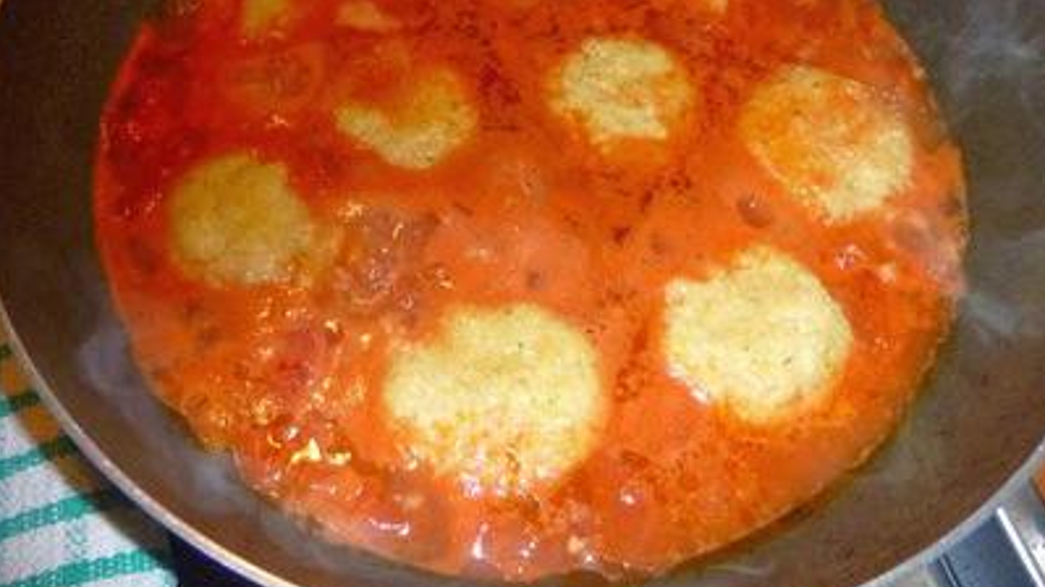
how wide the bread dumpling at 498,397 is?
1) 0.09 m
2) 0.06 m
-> 2) 0.06 m
